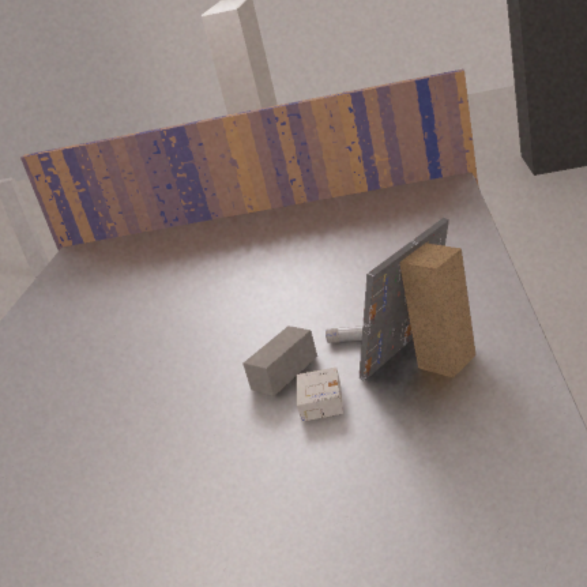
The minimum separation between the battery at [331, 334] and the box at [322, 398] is 0.097 metres.
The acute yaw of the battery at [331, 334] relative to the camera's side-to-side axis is 13°.
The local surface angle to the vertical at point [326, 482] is 90°.
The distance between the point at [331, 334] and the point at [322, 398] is 0.171 metres.
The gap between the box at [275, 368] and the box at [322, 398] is 0.028 metres.
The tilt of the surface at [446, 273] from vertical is 1°.
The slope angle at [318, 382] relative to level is 0°.
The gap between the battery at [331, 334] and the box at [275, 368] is 0.029 metres.
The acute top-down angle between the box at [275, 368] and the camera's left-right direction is 52°.
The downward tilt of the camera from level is 26°.
